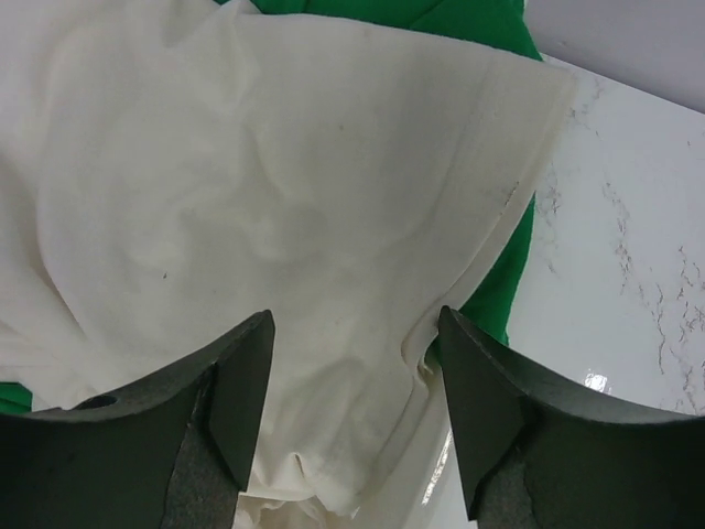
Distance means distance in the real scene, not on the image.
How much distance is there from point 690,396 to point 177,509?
391mm

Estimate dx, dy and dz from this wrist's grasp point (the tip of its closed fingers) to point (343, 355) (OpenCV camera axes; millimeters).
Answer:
(-5, 20, 40)

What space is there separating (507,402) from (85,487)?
0.068m

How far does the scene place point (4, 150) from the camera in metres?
0.172

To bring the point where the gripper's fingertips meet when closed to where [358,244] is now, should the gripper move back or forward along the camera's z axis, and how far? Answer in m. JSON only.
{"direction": "forward", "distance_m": 0.024}

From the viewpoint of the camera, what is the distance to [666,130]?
0.314m

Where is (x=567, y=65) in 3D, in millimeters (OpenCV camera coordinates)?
(150, -144, 306)

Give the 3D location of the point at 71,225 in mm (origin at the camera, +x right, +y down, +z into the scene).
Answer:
(-109, -16, 162)

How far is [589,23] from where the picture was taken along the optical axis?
0.269 metres

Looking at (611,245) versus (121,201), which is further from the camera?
(611,245)

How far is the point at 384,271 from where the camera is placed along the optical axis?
173 millimetres

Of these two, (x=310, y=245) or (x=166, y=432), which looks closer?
(x=166, y=432)

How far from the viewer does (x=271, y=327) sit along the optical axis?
146 millimetres

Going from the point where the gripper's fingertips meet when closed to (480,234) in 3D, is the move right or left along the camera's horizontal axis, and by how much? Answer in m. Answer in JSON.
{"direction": "right", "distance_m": 0.042}

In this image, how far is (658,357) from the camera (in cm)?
32.8

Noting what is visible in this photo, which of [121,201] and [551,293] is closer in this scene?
[121,201]

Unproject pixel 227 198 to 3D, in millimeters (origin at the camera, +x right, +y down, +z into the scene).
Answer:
(-52, -27, 171)

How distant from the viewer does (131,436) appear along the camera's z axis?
58 millimetres

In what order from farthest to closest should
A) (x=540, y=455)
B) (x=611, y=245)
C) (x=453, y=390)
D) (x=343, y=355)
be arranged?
(x=611, y=245) → (x=343, y=355) → (x=453, y=390) → (x=540, y=455)

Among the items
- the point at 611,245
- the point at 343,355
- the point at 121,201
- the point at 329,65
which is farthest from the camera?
the point at 611,245

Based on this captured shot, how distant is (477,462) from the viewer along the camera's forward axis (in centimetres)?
10.1

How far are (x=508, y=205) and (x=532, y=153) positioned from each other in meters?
0.017

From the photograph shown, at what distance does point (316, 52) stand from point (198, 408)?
4.74 inches

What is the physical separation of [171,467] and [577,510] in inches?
2.46

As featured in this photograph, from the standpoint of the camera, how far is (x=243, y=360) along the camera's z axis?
0.112 meters

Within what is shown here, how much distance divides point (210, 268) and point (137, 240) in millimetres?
29

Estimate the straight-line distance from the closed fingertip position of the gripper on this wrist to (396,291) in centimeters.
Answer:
2.9
